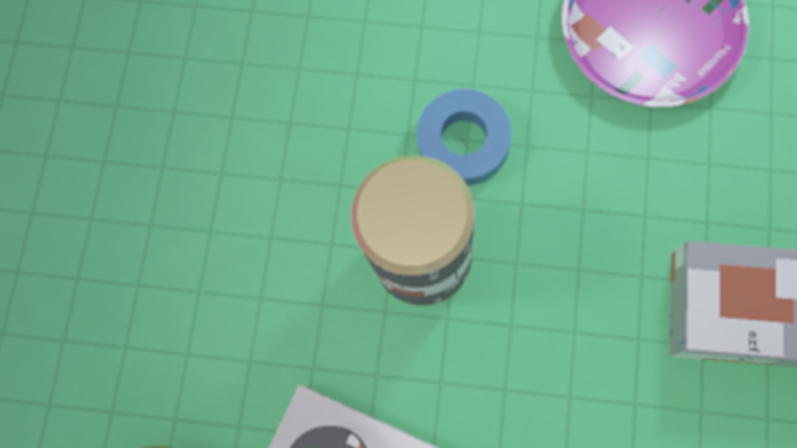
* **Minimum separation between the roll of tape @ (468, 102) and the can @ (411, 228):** 1 in
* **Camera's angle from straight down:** 15°
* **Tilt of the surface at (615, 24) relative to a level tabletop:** 0°
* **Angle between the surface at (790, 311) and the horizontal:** 0°
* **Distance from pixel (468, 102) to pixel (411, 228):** 6 in
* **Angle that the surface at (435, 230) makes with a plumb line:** 90°
